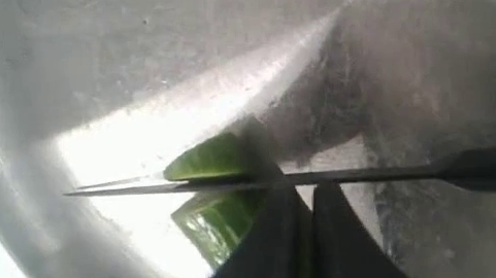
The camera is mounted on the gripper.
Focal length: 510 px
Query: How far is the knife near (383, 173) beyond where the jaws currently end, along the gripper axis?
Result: 4.2 cm
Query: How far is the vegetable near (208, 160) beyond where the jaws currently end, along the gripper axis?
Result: 2.2 cm
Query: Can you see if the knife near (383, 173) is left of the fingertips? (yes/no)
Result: No
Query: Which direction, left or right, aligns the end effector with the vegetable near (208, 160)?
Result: Left
